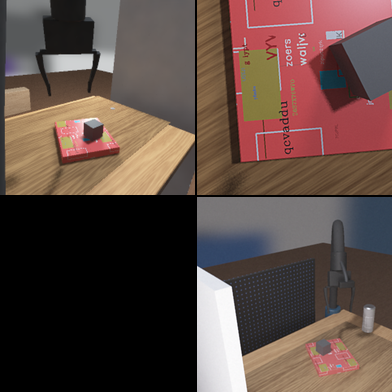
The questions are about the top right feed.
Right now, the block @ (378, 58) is 13.9 cm from the gripper tips.
